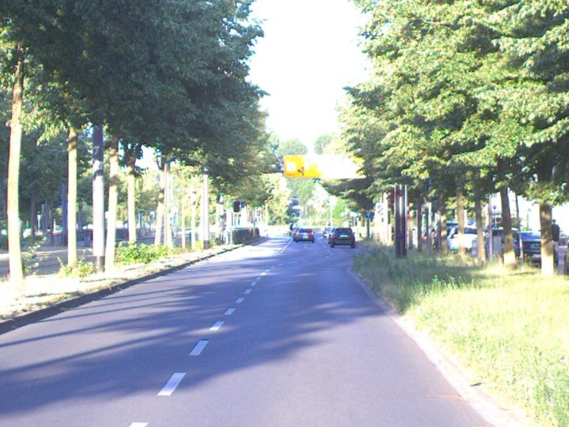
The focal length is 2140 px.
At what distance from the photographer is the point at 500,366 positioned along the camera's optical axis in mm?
22029

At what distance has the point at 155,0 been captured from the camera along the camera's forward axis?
34.0 m

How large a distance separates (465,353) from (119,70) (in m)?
21.1

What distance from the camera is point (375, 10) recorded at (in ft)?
139

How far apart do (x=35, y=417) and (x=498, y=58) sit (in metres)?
27.0

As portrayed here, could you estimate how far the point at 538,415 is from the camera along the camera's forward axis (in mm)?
17833

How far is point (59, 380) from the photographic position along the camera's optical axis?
70.2 feet

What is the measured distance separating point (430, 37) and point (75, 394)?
25.0 meters

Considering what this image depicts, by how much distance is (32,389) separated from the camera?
20428mm

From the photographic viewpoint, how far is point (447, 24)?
4322cm

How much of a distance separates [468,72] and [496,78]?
0.55 m

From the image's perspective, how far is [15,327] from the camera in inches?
1199

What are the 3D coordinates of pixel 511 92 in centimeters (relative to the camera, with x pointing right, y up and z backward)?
(431, 229, -4056)

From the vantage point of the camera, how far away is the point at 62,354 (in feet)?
84.2

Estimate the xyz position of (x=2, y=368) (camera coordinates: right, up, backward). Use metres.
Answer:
(-3.04, -1.65, -23.03)

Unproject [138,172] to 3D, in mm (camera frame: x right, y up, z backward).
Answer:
(-4355, 1203, -63855)

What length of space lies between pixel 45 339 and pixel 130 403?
940 cm
